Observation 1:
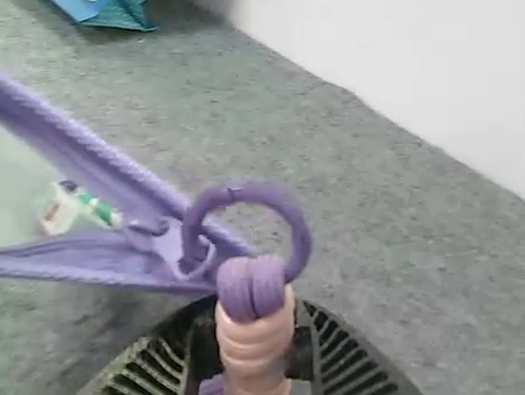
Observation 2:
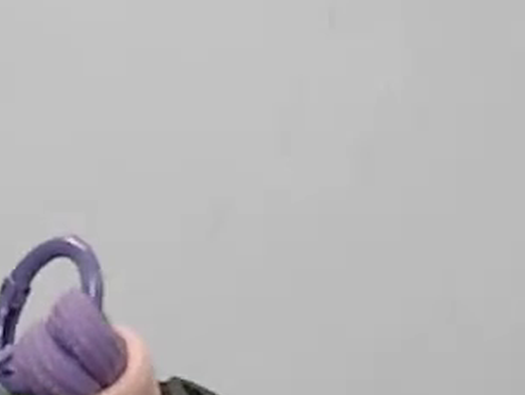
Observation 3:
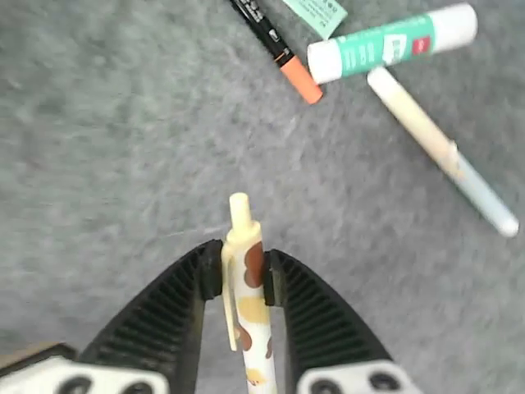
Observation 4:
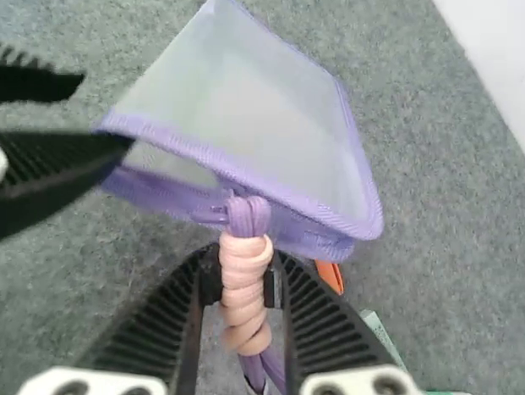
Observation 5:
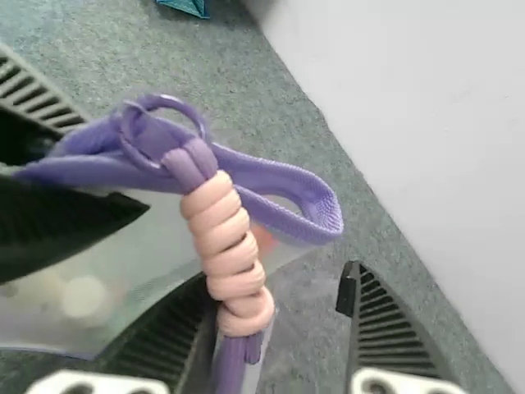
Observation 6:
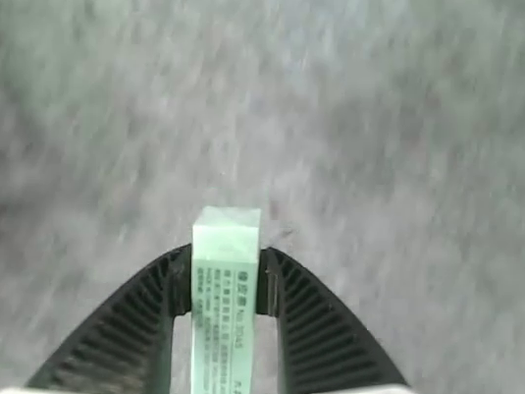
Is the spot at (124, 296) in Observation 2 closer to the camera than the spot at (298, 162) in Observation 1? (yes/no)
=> No.
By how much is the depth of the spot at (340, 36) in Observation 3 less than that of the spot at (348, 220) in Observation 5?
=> 10.2 inches.
